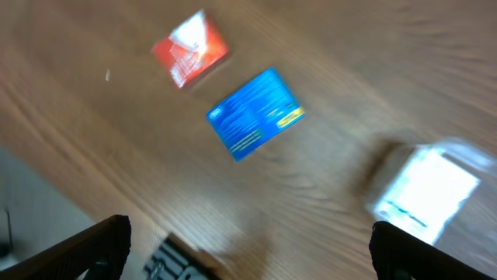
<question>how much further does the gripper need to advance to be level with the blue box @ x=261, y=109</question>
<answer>The forward distance from the fingertips along the tool axis to the blue box @ x=261, y=109 is 26 cm.</answer>
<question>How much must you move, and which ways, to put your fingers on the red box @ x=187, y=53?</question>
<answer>For the jaws to reach the red box @ x=187, y=53, they need to travel 9 cm left, 3 cm up and 30 cm forward.</answer>
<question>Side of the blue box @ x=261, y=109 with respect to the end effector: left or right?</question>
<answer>The lateral correction needed for the blue box @ x=261, y=109 is to the right.</answer>
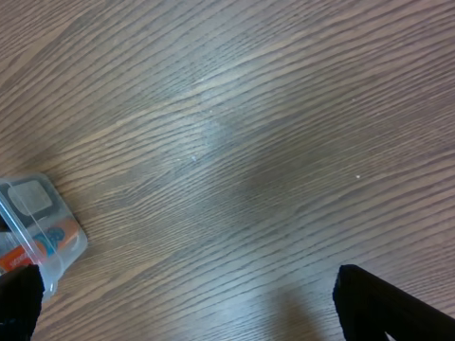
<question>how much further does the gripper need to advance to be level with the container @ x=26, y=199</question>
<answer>The forward distance from the fingertips along the tool axis to the container @ x=26, y=199 is 20 cm.</answer>
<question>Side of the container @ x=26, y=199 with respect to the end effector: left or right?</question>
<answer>The lateral correction needed for the container @ x=26, y=199 is to the left.</answer>
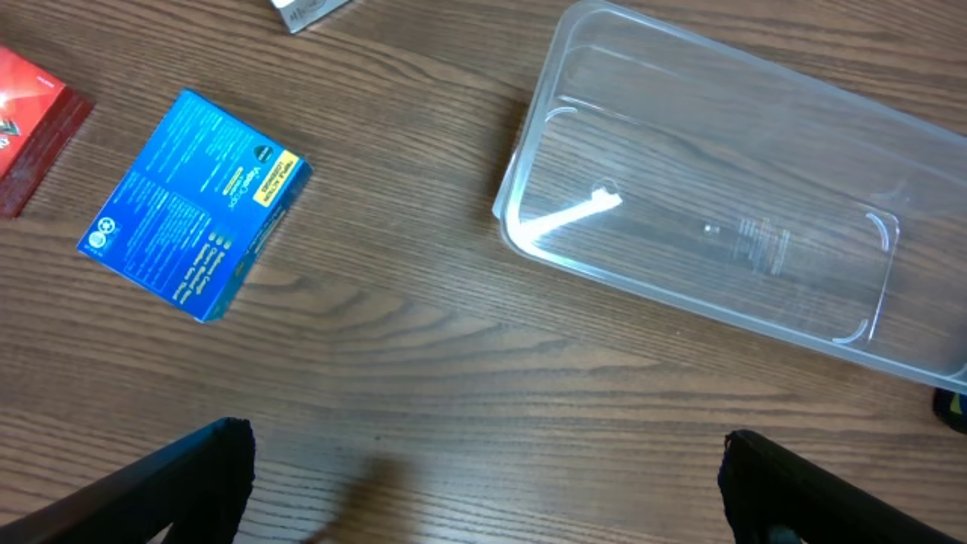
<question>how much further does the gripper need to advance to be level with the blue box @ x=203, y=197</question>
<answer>The forward distance from the fingertips along the tool axis to the blue box @ x=203, y=197 is 20 cm.</answer>
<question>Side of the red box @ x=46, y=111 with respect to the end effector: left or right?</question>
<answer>The lateral correction needed for the red box @ x=46, y=111 is to the left.</answer>
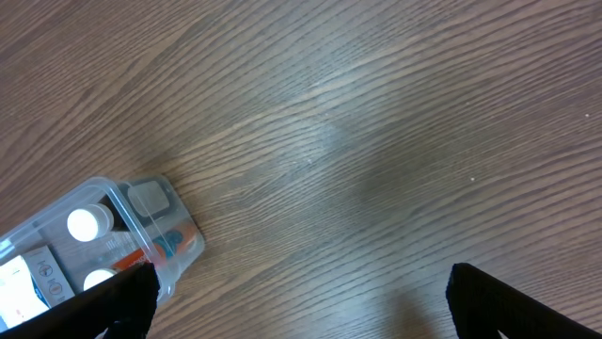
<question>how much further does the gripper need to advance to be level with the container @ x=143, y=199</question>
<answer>The forward distance from the fingertips along the tool axis to the container is 20 cm.</answer>
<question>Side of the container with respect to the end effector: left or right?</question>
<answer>The lateral correction needed for the container is to the left.</answer>
